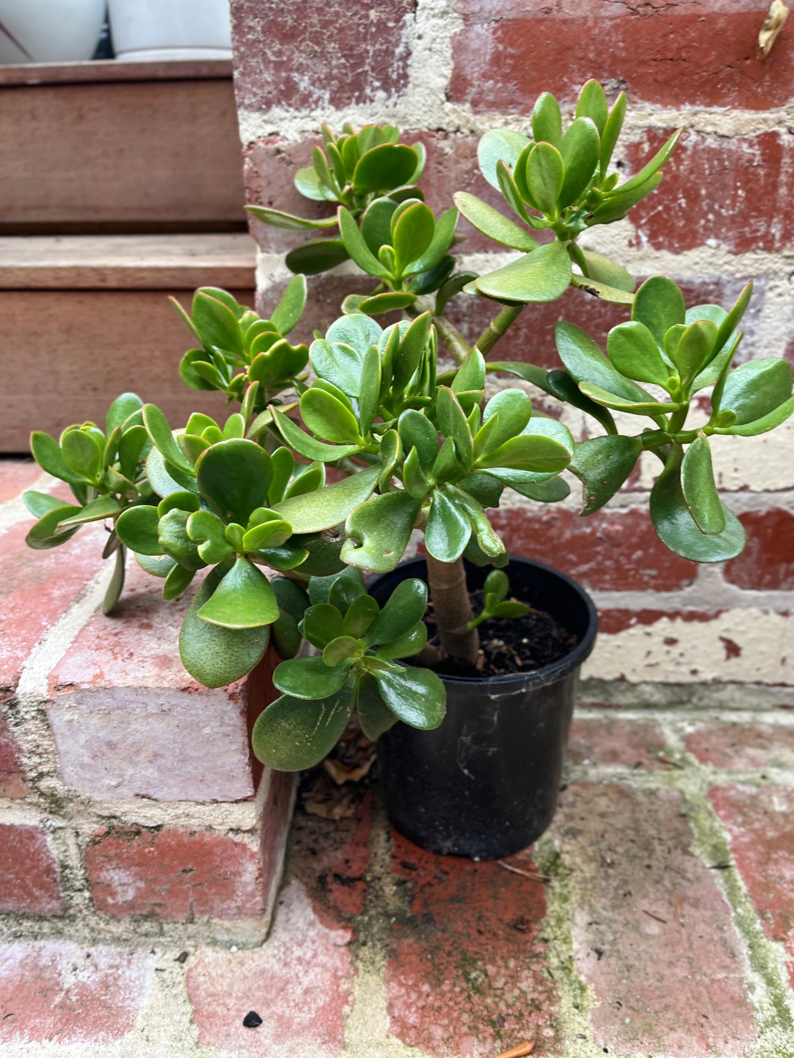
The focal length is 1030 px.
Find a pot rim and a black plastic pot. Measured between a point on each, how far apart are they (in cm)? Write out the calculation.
Pot rim: at (534, 673), depth ≈ 60.1 cm
Black plastic pot: at (490, 735), depth ≈ 62.7 cm
Difference across the image ≈ 4.8 cm
Depth difference = 62.7 − 60.1 = 2.6 cm
Distance = √(difference across the image² + depth difference²) = √(4.8² + 2.6²) = 5.5 cm
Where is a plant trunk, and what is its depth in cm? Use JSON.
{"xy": [452, 608], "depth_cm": 61.1}
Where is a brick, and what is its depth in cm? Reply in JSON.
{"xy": [145, 709], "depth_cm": 57.1}
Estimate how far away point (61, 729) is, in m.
0.58
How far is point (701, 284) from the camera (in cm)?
68.4
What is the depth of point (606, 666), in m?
0.81
